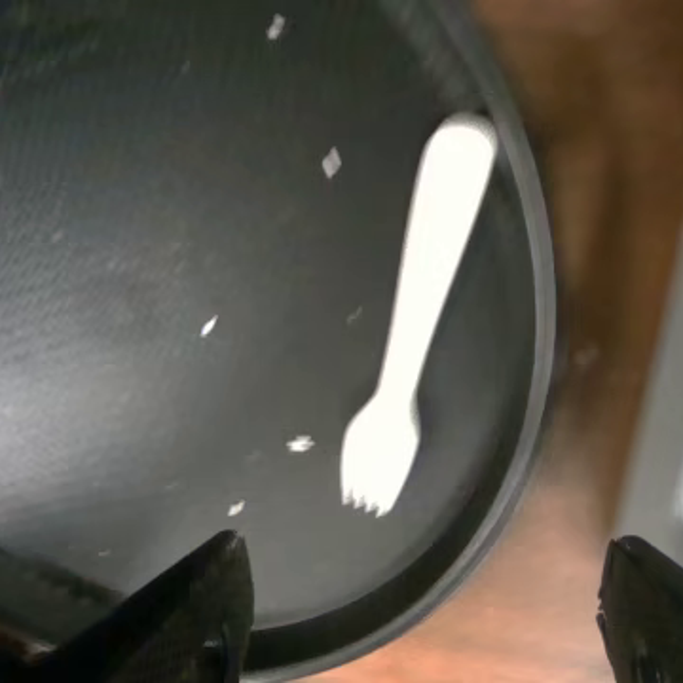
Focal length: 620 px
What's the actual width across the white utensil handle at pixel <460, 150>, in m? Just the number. 0.022
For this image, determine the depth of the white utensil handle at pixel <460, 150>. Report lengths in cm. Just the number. 21.5
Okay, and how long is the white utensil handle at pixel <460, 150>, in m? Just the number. 0.107
